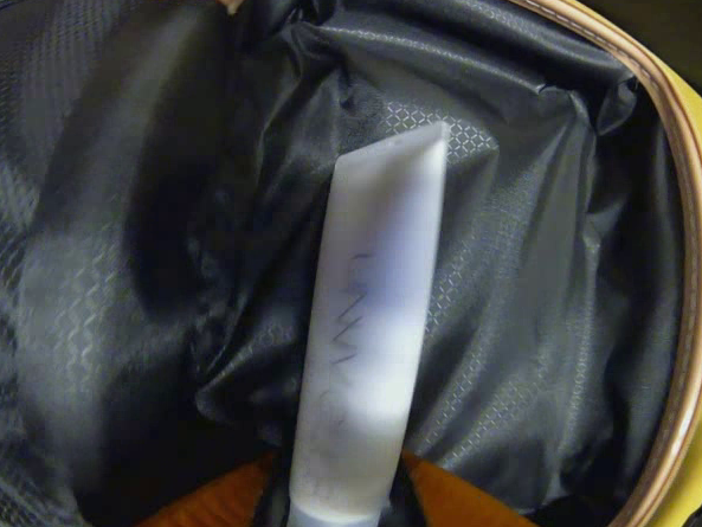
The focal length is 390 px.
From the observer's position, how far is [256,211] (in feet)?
0.444

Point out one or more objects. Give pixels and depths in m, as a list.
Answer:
- white tube (373, 333): 0.096 m

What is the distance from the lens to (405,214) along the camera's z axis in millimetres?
99

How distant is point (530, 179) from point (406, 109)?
0.238ft

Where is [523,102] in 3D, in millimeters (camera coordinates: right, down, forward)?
(97, -106, 179)

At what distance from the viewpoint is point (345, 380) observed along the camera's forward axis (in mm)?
95

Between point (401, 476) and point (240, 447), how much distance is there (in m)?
0.059

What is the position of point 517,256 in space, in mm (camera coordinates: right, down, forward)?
(77, -5, 162)

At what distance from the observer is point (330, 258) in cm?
10.8

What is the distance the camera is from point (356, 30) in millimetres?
157

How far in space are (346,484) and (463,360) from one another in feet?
0.263

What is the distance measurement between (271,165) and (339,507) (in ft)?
0.446

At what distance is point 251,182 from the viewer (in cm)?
13.5

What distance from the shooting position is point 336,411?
9.4cm

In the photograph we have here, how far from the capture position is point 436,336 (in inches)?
5.81
